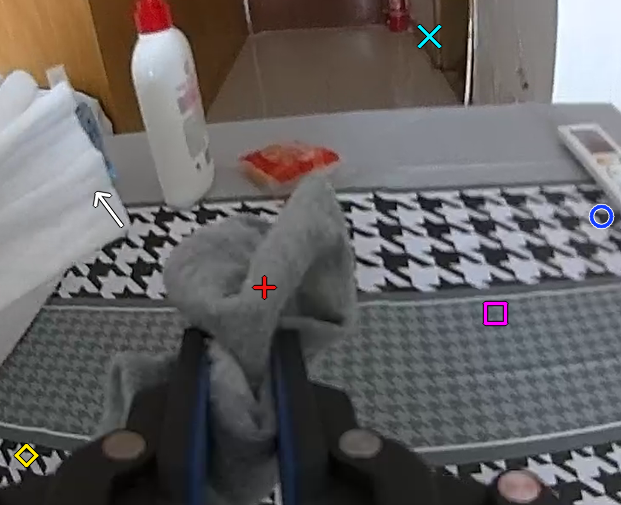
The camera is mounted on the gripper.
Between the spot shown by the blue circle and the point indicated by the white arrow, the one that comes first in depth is the point indicated by the white arrow.
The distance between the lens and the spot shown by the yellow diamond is 24 cm.
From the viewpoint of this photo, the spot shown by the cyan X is 282 cm away.
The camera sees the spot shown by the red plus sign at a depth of 11 cm.
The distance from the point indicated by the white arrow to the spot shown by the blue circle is 37 cm.
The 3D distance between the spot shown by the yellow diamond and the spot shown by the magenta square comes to 28 cm.
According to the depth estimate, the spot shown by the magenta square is 31 cm from the camera.
